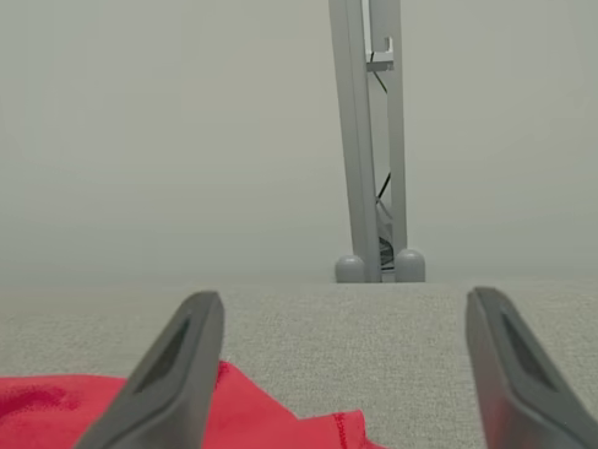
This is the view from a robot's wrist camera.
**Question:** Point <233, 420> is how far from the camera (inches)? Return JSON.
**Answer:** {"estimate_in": 10.9}

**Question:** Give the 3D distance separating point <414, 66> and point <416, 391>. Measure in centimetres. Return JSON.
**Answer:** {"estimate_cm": 43.7}

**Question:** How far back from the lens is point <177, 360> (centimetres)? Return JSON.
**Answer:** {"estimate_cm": 8.9}

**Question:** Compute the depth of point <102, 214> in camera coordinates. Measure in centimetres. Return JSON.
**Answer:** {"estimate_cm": 80.3}

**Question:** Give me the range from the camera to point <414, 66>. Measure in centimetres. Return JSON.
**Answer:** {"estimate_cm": 67.6}

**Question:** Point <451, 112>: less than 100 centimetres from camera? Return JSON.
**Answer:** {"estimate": true}

